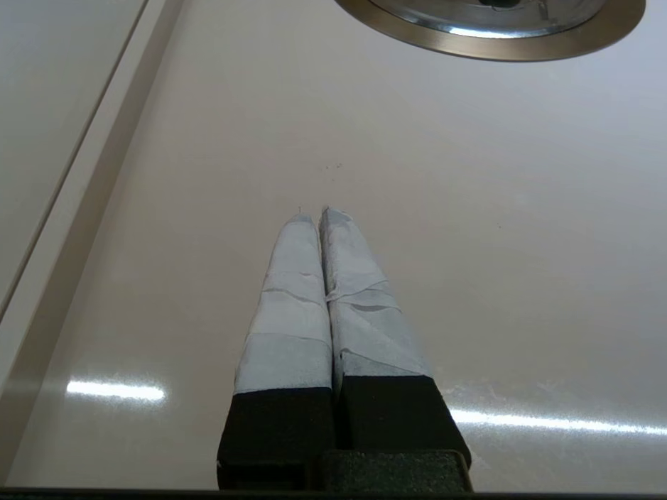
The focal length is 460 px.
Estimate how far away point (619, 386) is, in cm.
22.5
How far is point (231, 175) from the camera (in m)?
0.307
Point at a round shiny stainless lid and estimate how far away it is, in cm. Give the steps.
Location: (479, 15)
Edges: (396, 15), (593, 15)
Span in pixels = 593 - 396 = 197 px
Physical span ≈ 17.2 cm
Distance from the camera = focal length × physical span / span in pixels = 460 × 17.2 / 197 = 40.2 cm
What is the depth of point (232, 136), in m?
0.327
